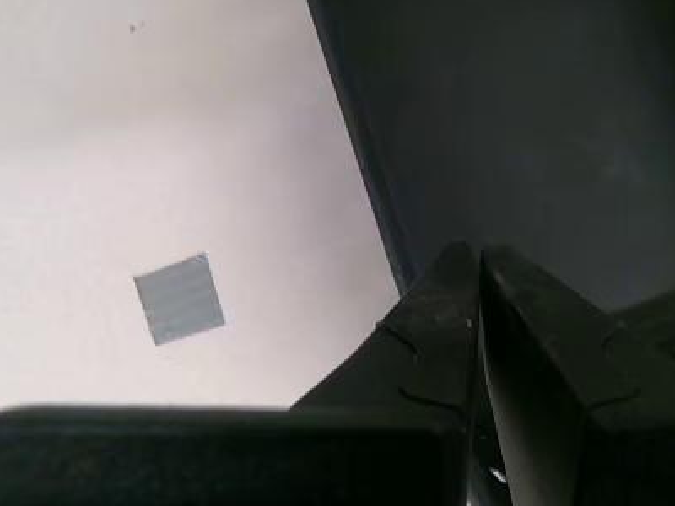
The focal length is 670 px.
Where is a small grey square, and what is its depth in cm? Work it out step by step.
Location: (181, 299)
Opposite edges: (142, 312), (217, 287)
Span in the image = √((217 − 142)² + (312 − 287)²) = 79 px
True span ≈ 2.5 cm
Depth = focal length × true span / span in the image = 670 × 2.5 / 79 = 21.2 cm
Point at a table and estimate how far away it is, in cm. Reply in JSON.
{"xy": [29, 4], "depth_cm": 21.0}
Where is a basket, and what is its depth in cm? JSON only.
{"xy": [601, 71], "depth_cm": 22.3}
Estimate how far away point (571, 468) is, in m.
0.062
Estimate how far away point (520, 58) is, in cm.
22.1
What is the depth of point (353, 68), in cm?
21.6
